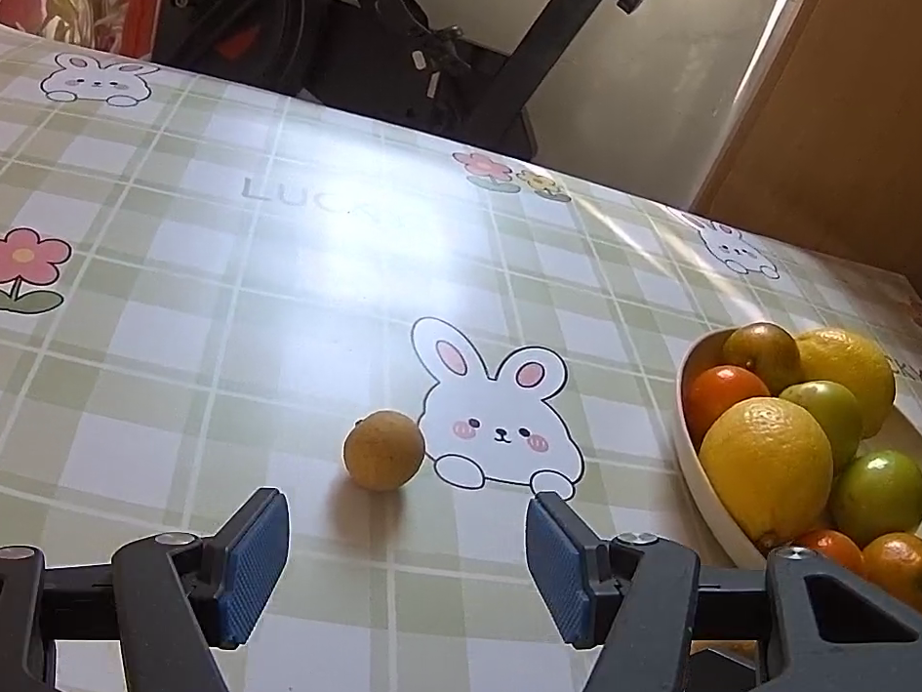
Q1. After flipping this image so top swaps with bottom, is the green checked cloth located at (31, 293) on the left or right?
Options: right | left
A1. left

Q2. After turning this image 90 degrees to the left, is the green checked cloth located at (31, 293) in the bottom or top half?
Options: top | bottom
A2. bottom

